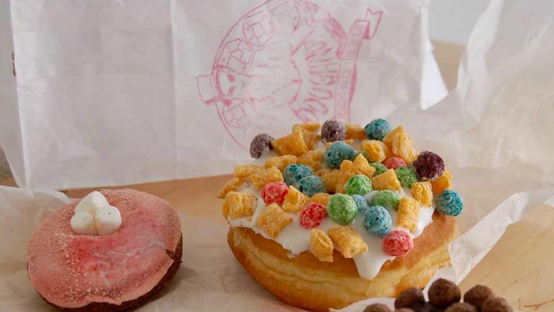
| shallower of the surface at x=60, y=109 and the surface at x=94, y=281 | surface at x=94, y=281 |
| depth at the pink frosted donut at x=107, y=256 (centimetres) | 48.5 |
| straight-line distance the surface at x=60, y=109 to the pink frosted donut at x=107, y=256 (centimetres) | 10.6 |
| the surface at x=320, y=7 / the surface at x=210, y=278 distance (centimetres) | 17.2 |
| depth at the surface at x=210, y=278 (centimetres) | 52.8 |
